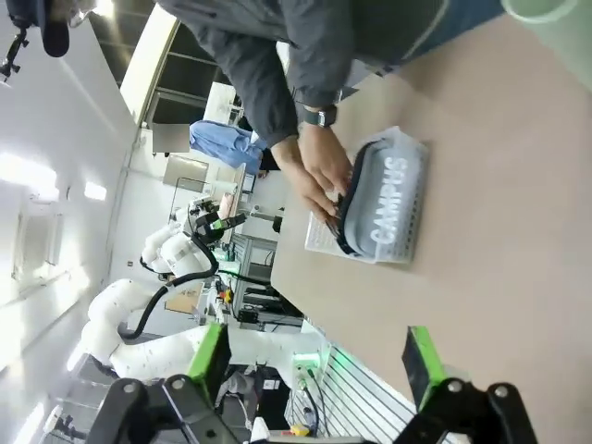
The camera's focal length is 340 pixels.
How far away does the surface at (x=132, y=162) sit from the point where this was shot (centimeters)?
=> Close to 552cm.
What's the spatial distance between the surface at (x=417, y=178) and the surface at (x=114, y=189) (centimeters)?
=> It comes to 547cm.
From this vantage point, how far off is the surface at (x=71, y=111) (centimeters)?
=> 258cm.
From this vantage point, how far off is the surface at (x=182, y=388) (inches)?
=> The camera is 4in from the surface at (x=182, y=388).
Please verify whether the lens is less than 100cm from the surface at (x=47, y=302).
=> No
